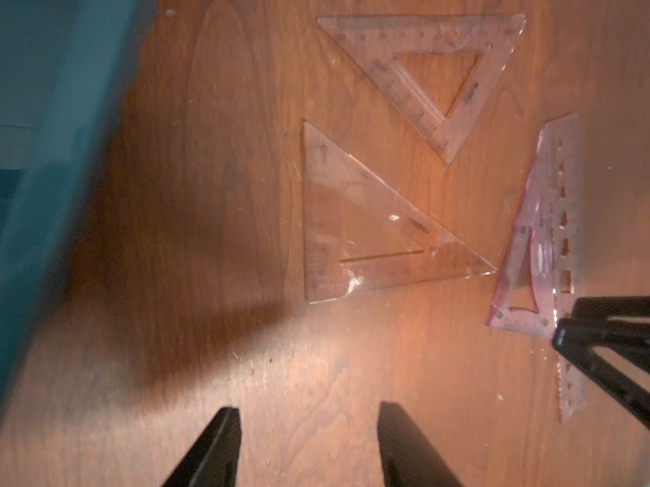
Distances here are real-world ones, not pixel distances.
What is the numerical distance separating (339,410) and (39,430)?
118 millimetres

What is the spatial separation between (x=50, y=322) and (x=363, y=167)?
0.131 meters

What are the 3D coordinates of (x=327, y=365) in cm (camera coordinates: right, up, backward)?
(0.1, -5.5, -14.0)

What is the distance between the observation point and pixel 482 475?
7.82 inches

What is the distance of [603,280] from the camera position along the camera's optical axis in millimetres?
224

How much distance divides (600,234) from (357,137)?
0.663 feet

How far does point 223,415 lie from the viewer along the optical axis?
0.276 ft

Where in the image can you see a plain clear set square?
(352, 215)

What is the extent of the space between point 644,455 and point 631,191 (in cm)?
25.8

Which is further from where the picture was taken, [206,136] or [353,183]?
[353,183]

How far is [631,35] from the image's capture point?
0.655ft

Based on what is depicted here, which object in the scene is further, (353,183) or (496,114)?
(496,114)

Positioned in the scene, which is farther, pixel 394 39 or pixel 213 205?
pixel 394 39

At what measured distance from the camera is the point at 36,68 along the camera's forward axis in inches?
3.23

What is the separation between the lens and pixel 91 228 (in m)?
0.096

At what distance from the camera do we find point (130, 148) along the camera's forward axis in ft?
0.320

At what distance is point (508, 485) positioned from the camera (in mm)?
212

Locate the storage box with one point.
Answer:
(35, 206)

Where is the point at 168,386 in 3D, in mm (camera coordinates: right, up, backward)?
(-62, -53, -112)
